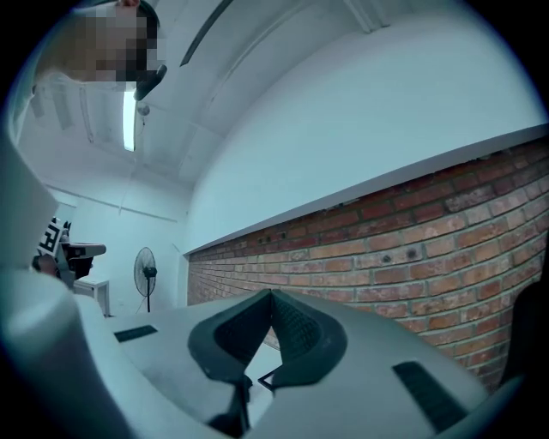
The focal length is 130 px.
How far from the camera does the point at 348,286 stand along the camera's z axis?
1.313 ft

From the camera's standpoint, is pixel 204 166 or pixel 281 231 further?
pixel 204 166

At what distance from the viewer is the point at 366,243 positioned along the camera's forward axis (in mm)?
396

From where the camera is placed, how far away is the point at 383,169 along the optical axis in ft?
0.951

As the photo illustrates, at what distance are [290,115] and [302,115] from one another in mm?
123

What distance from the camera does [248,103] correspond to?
51.34 inches

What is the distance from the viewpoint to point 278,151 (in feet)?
2.155

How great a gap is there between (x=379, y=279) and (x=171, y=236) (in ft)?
9.617

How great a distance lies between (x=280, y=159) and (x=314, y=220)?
1.155 ft

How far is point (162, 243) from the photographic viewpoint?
1.959m

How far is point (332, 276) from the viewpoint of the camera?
17.86 inches

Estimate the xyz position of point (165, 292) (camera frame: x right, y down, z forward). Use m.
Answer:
(-1.961, 1.287, 1.740)

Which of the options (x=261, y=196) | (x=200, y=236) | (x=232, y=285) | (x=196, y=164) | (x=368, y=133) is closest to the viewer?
(x=368, y=133)

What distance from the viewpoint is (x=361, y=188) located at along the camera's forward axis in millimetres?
357

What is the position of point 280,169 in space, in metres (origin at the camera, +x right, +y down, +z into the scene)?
(0.031, -0.252, 0.603)

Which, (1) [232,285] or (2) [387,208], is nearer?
(2) [387,208]

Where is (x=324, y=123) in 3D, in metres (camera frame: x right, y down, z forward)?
(0.220, -0.427, 0.470)

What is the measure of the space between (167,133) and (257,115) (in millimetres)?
1612

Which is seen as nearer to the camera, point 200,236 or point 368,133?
point 368,133

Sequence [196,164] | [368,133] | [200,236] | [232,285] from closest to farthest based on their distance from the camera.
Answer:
[368,133] < [232,285] < [200,236] < [196,164]

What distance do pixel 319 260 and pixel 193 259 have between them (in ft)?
7.051

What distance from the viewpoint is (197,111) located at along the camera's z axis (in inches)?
50.37

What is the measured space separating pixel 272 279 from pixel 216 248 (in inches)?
34.03
